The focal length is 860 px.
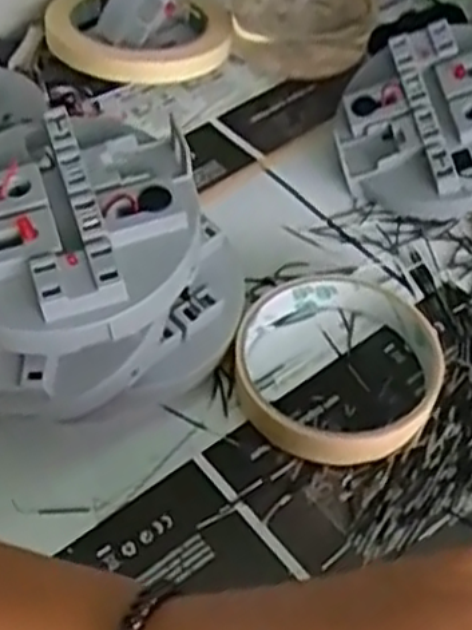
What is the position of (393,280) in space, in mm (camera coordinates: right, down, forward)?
(72, -16, 399)

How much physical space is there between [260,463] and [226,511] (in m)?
0.024

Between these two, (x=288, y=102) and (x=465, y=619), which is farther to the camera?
(x=288, y=102)

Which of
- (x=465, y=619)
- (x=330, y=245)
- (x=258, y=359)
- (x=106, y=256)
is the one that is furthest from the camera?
(x=330, y=245)

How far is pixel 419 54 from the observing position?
0.427m

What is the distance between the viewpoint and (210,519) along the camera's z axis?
0.327 metres

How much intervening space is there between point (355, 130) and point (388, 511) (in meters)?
0.191

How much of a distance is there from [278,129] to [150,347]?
193 millimetres

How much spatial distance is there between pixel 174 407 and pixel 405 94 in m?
0.191

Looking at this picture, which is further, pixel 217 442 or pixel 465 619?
pixel 217 442

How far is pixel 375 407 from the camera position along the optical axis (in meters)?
0.358

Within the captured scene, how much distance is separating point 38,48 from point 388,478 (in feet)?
1.023

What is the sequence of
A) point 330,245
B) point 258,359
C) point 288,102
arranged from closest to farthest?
1. point 258,359
2. point 330,245
3. point 288,102

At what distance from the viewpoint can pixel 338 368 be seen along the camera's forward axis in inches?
14.61

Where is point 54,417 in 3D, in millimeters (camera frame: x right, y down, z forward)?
(-68, 39, 318)

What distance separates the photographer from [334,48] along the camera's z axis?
0.485 m

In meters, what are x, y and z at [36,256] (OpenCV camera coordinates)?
(-0.070, -0.021, 0.297)

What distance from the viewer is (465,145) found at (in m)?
0.408

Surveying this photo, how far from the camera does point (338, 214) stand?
1.390 feet

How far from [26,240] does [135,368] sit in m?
0.062

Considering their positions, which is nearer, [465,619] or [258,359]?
[465,619]

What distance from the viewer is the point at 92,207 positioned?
1.010ft

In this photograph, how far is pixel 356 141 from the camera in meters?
0.426
